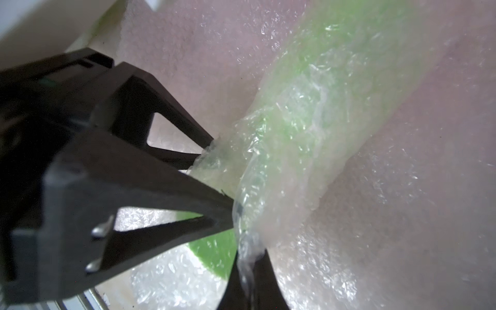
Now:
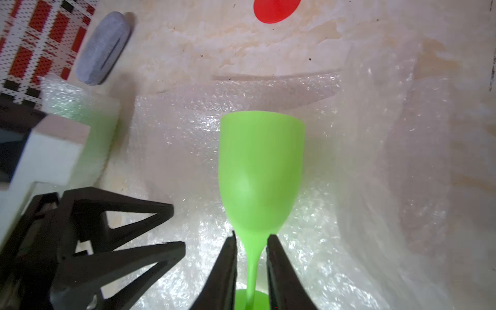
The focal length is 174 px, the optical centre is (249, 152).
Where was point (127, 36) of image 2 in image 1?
out of view
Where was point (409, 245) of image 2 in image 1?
[449, 242]
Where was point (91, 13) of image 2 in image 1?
out of view
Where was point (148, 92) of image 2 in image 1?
out of view
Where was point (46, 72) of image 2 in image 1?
out of view
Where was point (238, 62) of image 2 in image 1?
out of view
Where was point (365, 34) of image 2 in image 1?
out of view
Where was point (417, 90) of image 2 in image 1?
out of view
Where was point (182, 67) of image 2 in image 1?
out of view
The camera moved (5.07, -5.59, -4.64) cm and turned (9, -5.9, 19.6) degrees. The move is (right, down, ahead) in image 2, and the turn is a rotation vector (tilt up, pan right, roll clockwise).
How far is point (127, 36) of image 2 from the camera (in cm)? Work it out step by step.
Same point in image 1: out of view, so can't triangulate
Estimated depth: about 38.3 cm
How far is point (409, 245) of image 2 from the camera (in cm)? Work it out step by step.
Same point in image 1: (449, 242)
Lens distortion: small, but non-square pixels can throw off triangulation
Estimated depth: about 16.9 cm
